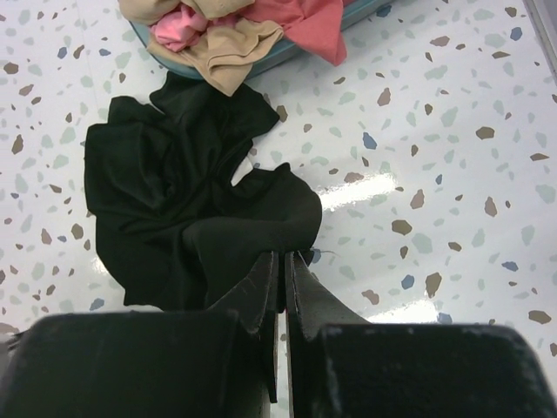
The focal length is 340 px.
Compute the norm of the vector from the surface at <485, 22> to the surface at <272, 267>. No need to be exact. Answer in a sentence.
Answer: From the surface at <485, 22> to the surface at <272, 267> it is 42 centimeters.
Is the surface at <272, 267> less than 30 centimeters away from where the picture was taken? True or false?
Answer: true
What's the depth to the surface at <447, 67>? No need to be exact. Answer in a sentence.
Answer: From the lens, the surface at <447, 67> is about 38 centimeters away.
